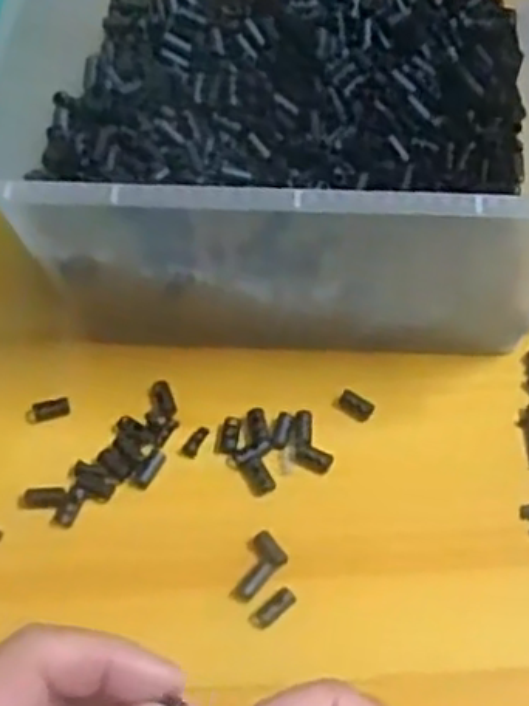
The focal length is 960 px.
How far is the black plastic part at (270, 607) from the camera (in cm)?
44.4
